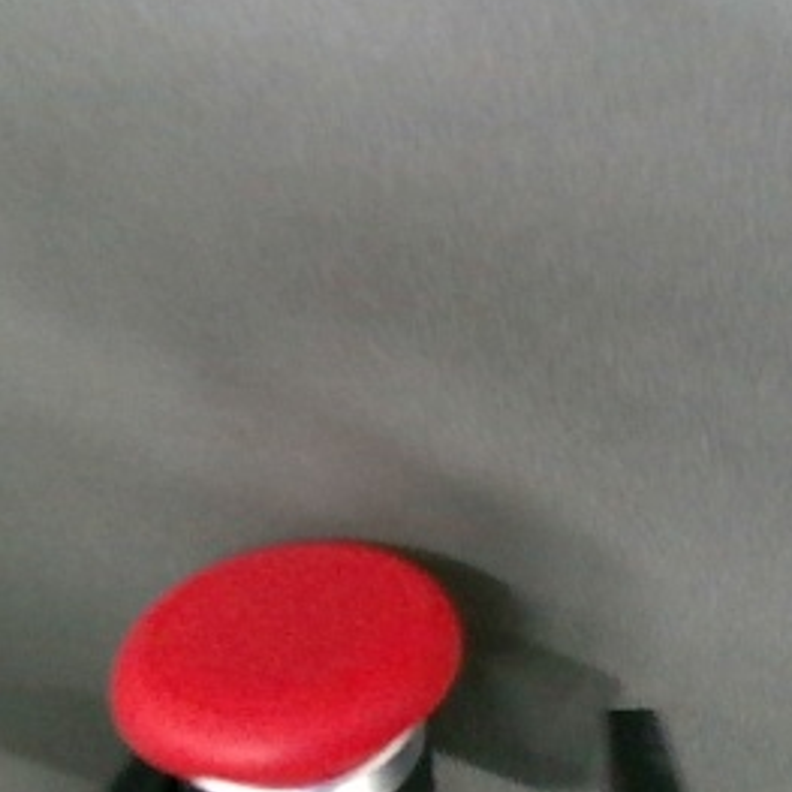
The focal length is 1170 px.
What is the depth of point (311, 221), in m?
0.128
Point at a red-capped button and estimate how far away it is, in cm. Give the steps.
Position in the image: (299, 654)
Edges: (115, 665), (459, 665)
Size in pixels = 459 - 115 = 344 px
Actual size ≈ 3.7 cm
Depth = focal length × actual size / size in pixels = 1170 × 3.7 / 344 = 12.6 cm
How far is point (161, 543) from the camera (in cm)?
14.5
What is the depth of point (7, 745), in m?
0.158
